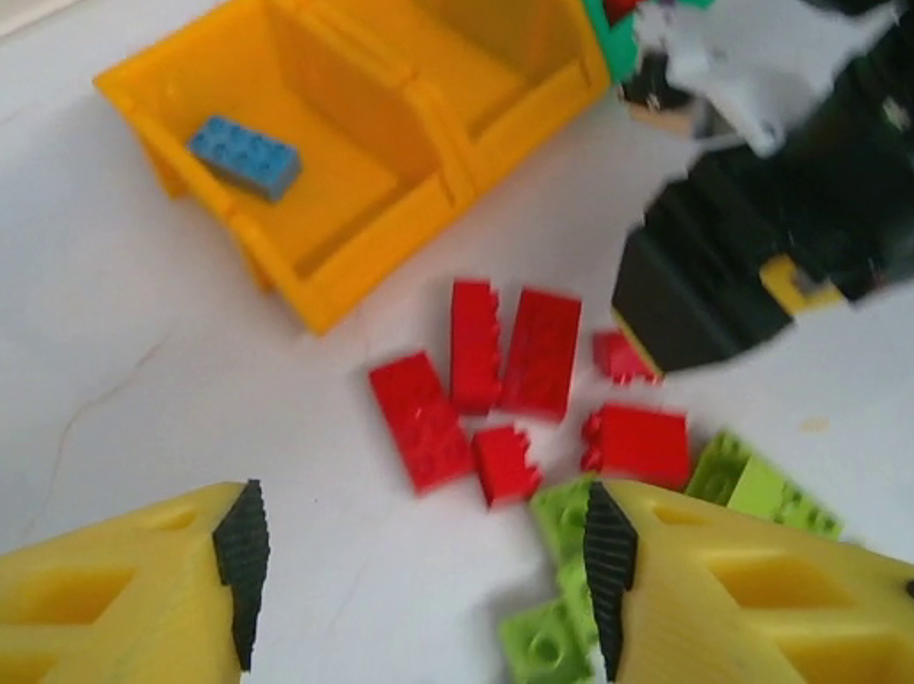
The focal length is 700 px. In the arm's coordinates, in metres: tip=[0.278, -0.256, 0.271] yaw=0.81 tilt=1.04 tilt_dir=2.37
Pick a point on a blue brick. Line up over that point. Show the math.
Blue brick: at (242, 155)
Where the gripper would land: (418, 658)
Error right in the picture ~ -0.101 m
Error up in the picture ~ 0.259 m
Picture right, in the arm's axes = (cos(yaw), sin(yaw)) = (cos(0.81), sin(0.81)) = (0.689, 0.724)
Picture up, in the arm's axes = (-sin(yaw), cos(yaw)) = (-0.724, 0.689)
Move = error right * picture right + error up * picture up = -0.101 * (0.689, 0.724) + 0.259 * (-0.724, 0.689) = (-0.257, 0.105) m
Goal = tip + move = (0.278, -0.256) + (-0.257, 0.105) = (0.021, -0.151) m
Distance to move = sqrt((-0.257)**2 + 0.105**2) = 0.278 m
Lined up before moving (within 0.02 m)? 0.278 >= 0.02, so no
